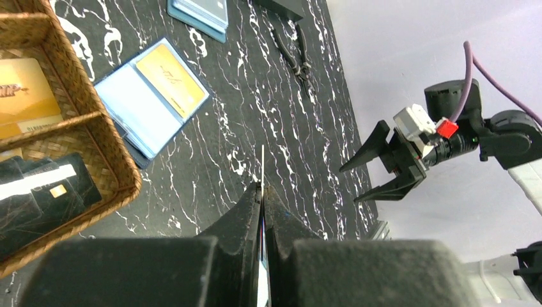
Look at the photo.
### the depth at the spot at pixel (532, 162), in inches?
15.0in

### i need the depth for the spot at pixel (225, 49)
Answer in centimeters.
45.8cm

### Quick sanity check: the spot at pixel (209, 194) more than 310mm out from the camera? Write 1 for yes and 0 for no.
1

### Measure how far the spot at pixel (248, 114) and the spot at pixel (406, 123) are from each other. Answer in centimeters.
24.5cm

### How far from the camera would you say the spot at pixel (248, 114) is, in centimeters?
47.8cm

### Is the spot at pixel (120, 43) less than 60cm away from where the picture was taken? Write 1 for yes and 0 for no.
1

